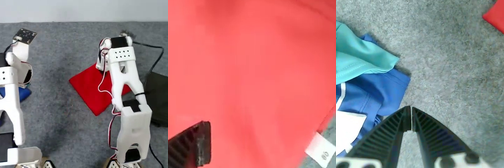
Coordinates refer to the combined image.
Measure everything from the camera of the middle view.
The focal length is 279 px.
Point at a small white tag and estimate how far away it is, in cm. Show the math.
Pixel: (322, 150)
Opposite edges: (313, 159), (328, 141)
Span in the image = √((328 - 313)² + (159 - 141)²) = 23 px
Actual span ≈ 1.8 cm
Distance from the camera = focal length × actual span / span in the image = 279 × 1.8 / 23 = 21.8 cm
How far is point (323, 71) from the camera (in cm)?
18.3
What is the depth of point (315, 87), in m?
0.187
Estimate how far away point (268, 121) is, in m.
0.199
